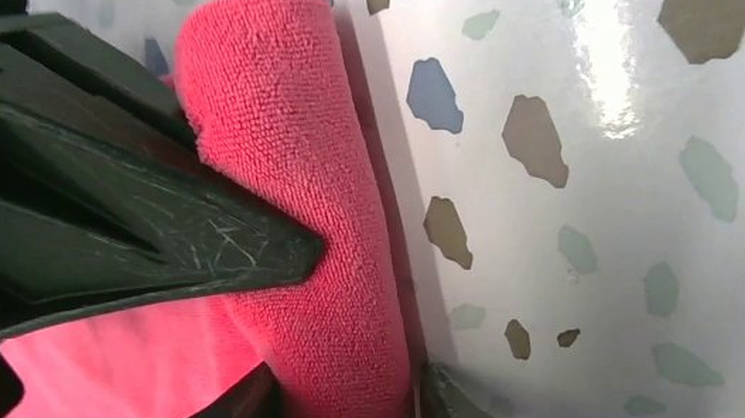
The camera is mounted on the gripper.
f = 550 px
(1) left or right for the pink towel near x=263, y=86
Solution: Left.
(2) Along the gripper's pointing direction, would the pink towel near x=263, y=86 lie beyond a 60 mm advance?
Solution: No.
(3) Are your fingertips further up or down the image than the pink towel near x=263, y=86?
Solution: Down.
